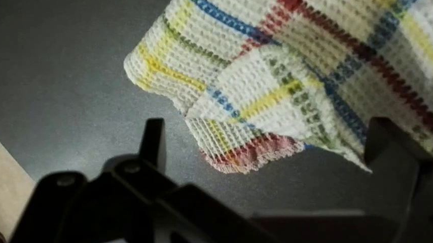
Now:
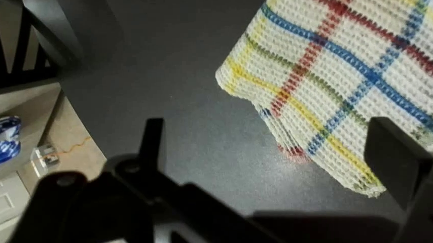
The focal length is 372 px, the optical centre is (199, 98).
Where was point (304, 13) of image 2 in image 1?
[243, 2]
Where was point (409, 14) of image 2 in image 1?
[380, 18]
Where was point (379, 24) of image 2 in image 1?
[340, 27]
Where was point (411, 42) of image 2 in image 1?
[378, 52]
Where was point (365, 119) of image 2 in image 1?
[308, 134]
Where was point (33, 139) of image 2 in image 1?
out of view
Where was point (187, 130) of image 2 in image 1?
[93, 117]
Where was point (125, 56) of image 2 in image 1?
[9, 19]
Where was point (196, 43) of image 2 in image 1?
[100, 14]
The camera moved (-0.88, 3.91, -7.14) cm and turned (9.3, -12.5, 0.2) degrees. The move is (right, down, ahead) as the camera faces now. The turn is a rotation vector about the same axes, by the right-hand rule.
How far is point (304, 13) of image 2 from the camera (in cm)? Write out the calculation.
Same point in image 1: (243, 2)
Lens distortion: small
Without the rotation = (243, 2) rotated by (-9.3, 12.5, -0.2) degrees = (326, 61)
Parallax in y = 61 - 13 = 48 px
Pixels from centre = 61 - 98 = -37 px
Depth = (focal length · move down - pixels from centre · move ahead) / parallax = (372 · 3.91 - (-37) · (-7.14)) / 48 = (1454.52 - 264.18) / 48 = 1190.34 / 48 = 24.8 cm
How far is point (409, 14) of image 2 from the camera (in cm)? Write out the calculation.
Same point in image 1: (380, 18)
Lens distortion: small
Without the rotation = (380, 18) rotated by (-9.3, 12.5, -0.2) degrees = (488, 72)
Parallax in x = 488 - 409 = 79 px
Pixels from centre = 488 - 199 = 289 px
Depth = (focal length · move right - pixels from centre · move ahead) / parallax = (372 · (-0.88) - 289 · (-7.14)) / 79 = (-327.36 - (-2063.46)) / 79 = 1736.1 / 79 = 22.0 cm
